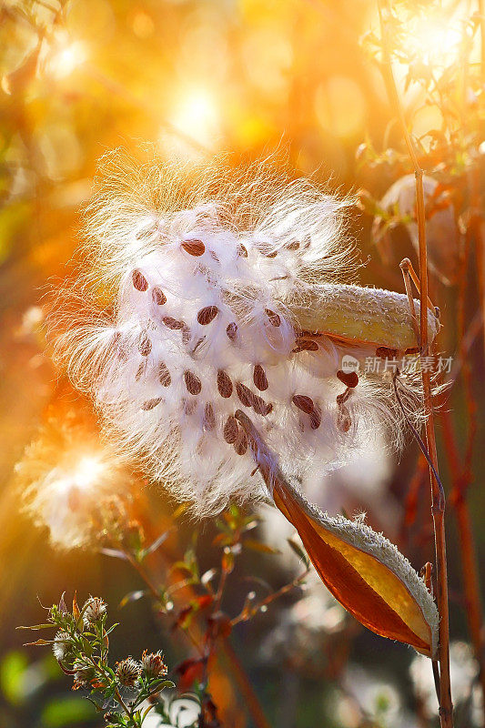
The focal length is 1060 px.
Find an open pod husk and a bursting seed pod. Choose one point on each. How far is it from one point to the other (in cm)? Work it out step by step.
Open pod husk: at (356, 563), depth ≈ 27.7 cm
Bursting seed pod: at (230, 328), depth ≈ 29.3 cm
Gap in the image plane ≈ 7.0 cm
Depth gap = 29.3 - 27.7 = 1.6 cm
Total distance = √(gap in the image plane² + depth gap²) = √(7.0² + 1.6²) = 7.2 cm
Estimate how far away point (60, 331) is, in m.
0.34
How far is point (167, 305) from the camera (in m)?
0.30
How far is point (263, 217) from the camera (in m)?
0.32
